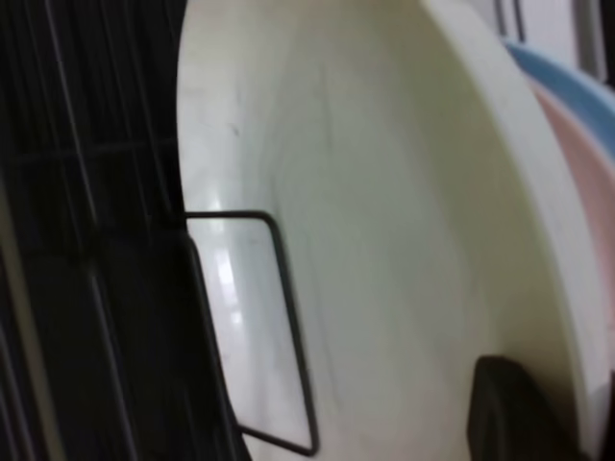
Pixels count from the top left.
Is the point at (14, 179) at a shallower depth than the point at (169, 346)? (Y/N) Y.
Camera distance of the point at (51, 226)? Roughly 0.233 meters.
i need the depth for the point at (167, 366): Roughly 0.263 meters.
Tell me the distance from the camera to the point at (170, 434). Roughly 0.265 meters.
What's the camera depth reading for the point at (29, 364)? The camera is 0.229 meters from the point at (29, 364).
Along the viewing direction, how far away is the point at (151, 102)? 0.259 meters from the camera.
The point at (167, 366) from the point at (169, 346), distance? Around 0.009 meters, point to point.
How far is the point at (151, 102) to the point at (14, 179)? approx 0.067 meters
